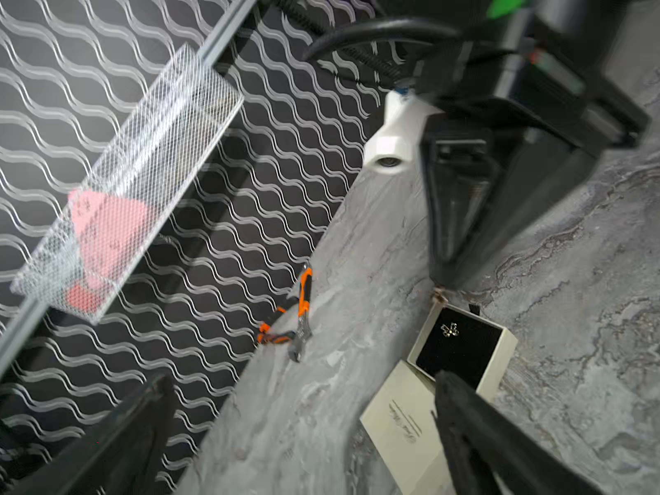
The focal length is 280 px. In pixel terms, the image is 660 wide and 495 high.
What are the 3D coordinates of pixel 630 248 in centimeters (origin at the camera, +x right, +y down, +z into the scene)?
(26.0, 0.0, 26.7)

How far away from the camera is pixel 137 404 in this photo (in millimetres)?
75

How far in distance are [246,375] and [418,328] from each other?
40.6 cm

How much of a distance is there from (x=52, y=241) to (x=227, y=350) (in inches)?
14.89

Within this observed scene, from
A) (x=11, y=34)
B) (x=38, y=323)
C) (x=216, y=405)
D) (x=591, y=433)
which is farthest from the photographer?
(x=216, y=405)

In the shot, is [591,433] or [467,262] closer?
[467,262]

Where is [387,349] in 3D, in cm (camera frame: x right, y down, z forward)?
(7.4, 12.7, 38.6)

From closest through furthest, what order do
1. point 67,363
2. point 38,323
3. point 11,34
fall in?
point 11,34 < point 38,323 < point 67,363

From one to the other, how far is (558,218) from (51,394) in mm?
819

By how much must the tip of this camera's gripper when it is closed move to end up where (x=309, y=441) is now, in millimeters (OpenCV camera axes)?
(-21, 208, 302)

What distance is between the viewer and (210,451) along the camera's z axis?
1.802 ft

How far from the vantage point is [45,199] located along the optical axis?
0.420 m

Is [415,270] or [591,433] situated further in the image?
[415,270]

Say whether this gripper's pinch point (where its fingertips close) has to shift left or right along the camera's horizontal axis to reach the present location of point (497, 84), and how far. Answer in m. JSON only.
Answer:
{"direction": "right", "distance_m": 0.070}

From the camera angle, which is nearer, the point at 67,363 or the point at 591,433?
the point at 591,433

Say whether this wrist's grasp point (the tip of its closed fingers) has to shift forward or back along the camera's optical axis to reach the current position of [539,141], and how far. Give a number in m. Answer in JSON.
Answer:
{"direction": "forward", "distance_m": 0.026}

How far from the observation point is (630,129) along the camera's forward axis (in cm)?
12.3

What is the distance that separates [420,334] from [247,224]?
41.6 cm

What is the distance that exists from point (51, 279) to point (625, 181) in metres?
0.685

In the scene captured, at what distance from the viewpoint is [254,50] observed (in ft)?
1.809

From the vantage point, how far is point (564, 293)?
284mm

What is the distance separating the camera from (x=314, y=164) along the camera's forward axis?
0.659m

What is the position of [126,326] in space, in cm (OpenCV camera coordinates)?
(-40.1, 14.5, 51.6)

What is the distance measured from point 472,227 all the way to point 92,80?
60.9 cm

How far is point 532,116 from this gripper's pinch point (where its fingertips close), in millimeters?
131

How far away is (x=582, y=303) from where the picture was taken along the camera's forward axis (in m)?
0.272

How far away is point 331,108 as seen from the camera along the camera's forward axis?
0.657 m
